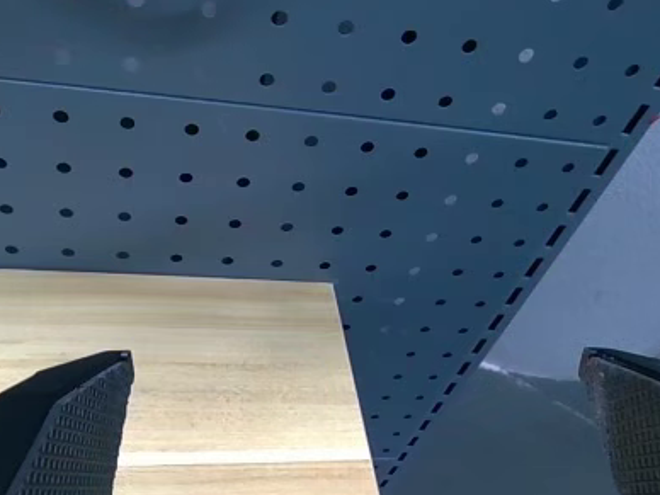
- Estimate how far from the lens the point at (451, 339) is. Measure in millimetres. Answer in JSON.
- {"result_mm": 451}
- Work out how far the point at (487, 310) is from the camera's viewpoint. Measure in millimetres. Answer in JSON.
- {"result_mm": 425}
- Could you tell me how far apart the point at (451, 339) and the point at (487, 310) really are (millimetres)? Answer in JSON.
- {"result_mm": 38}
- What's the range from the camera to the point at (65, 211) (millimetres)? Answer in JSON.
- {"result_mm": 292}
